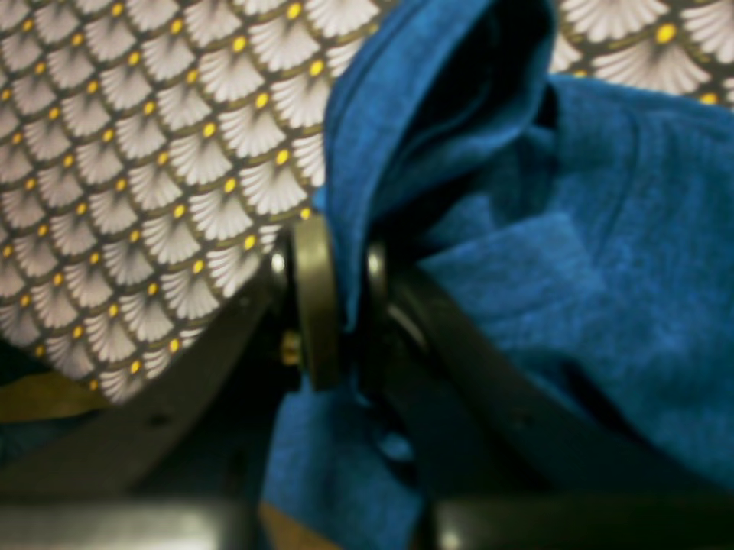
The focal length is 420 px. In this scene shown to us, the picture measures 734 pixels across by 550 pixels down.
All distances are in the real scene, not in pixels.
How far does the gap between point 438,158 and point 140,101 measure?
16.1 centimetres

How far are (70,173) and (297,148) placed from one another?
5.03 inches

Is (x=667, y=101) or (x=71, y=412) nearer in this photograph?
(x=667, y=101)

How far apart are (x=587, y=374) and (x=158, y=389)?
0.11 metres

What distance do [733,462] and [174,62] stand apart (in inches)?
9.90

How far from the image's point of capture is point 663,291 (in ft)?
0.40

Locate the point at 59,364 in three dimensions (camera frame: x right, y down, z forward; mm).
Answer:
(-160, 47, 207)

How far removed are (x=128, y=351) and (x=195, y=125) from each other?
11.2 cm

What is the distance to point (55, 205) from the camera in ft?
0.69

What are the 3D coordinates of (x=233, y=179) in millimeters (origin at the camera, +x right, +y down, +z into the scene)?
(-59, -42, 183)

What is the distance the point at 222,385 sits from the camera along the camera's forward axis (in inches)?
2.47

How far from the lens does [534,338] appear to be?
12.1cm

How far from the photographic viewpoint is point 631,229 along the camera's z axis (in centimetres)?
12.4

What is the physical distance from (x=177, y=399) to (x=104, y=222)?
0.18 meters

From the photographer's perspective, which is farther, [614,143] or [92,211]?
[92,211]

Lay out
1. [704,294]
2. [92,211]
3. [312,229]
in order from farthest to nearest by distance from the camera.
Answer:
[92,211] > [704,294] > [312,229]

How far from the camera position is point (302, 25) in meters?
0.17

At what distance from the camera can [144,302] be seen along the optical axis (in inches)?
7.67

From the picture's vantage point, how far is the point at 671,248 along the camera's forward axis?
0.12 metres

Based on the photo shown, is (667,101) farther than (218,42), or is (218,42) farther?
(218,42)

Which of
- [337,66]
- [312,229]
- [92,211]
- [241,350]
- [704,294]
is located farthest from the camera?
[92,211]

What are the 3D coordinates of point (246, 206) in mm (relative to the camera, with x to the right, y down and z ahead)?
(-53, -30, 181)

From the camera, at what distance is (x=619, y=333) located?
11.9 centimetres
